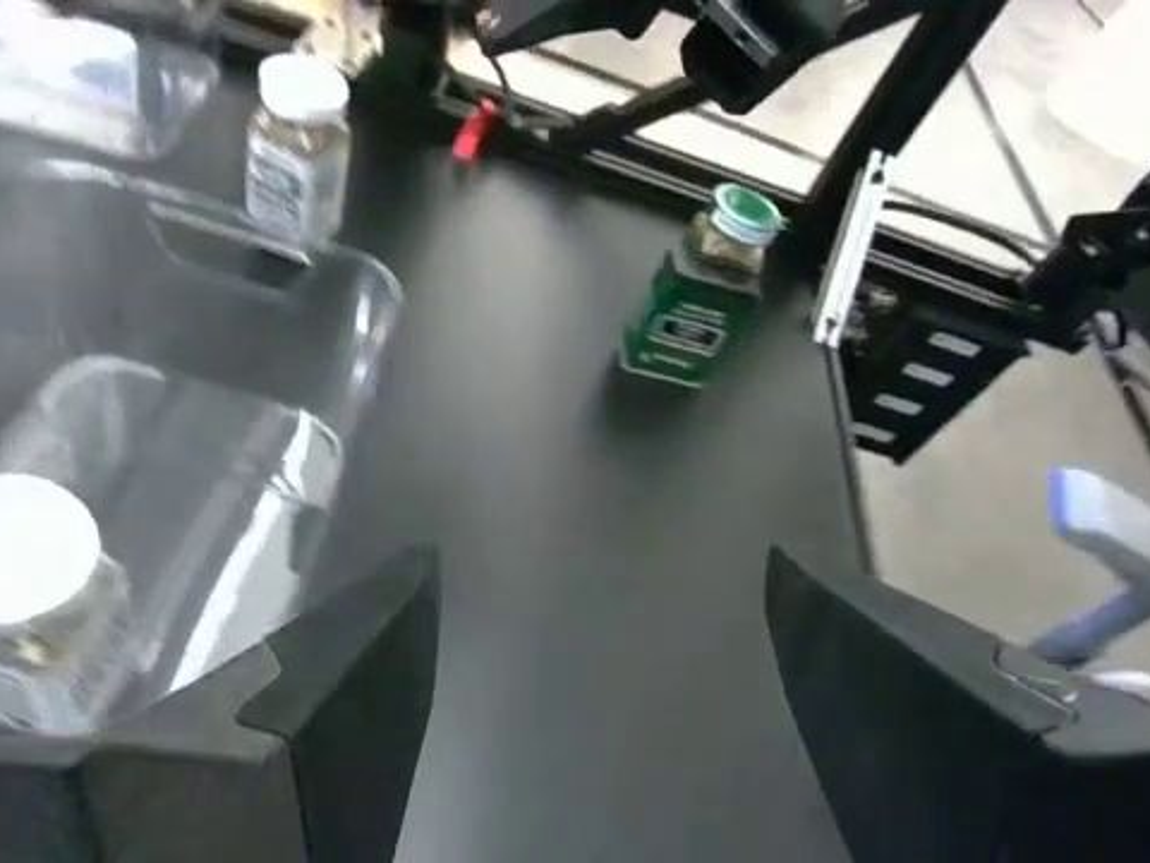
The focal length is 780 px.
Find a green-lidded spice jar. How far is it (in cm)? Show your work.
Position in the image: (691, 320)
Opposite edges: (660, 377), (758, 193)
Span in the image = sqrt((758 - 660)**2 + (377 - 193)**2) = 208 px
True span ~ 12.6 cm
Depth = focal length * true span / span in the image = 780 * 12.6 / 208 = 47.2 cm
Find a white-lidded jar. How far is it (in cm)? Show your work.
Position in the image: (298, 130)
Opposite edges: (247, 147), (347, 152)
Span in the image = sqrt((347 - 247)**2 + (152 - 147)**2) = 100 px
True span ~ 5.4 cm
Depth = focal length * true span / span in the image = 780 * 5.4 / 100 = 42.1 cm
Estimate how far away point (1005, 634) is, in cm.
150.4
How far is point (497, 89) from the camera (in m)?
0.645
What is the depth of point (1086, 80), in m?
3.339
